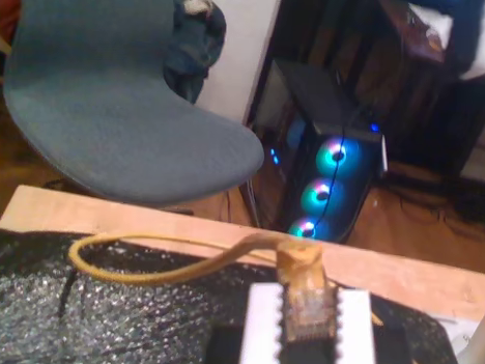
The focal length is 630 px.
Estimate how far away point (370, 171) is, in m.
1.684
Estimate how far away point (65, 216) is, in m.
0.673
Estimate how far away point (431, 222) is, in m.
2.700
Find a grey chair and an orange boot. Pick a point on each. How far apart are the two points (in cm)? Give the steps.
Grey chair: at (114, 92), depth ≈ 145.8 cm
Orange boot: at (298, 263), depth ≈ 13.5 cm
Gap across the image ≈ 50.5 cm
Depth gap = 145.8 - 13.5 = 132.3 cm
Distance = √(gap across the image² + depth gap²) = √(50.5² + 132.3²) = 141.6 cm
